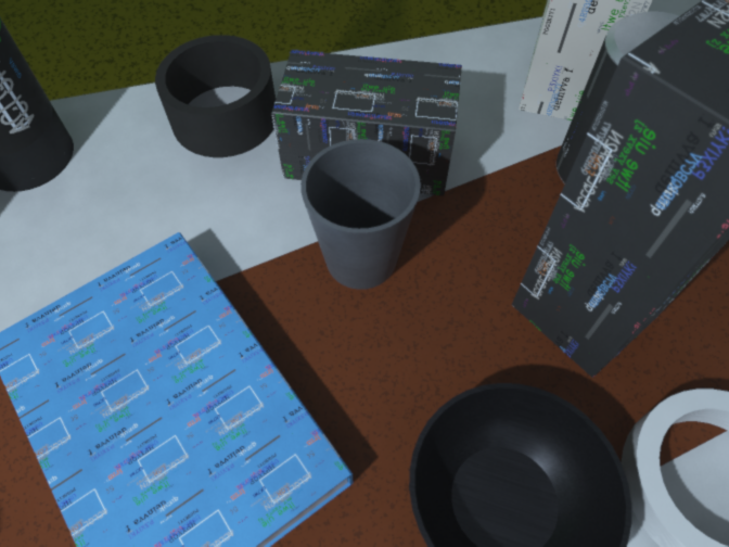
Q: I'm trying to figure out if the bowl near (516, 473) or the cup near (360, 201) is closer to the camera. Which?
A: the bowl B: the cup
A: A
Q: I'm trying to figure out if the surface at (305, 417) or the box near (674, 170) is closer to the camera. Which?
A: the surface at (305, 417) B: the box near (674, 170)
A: B
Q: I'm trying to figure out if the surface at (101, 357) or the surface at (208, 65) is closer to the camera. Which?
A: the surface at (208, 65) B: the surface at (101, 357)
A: B
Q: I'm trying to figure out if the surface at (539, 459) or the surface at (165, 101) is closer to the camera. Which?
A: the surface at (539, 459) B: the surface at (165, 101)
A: A
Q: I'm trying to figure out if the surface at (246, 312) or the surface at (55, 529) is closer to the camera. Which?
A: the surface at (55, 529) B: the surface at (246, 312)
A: A
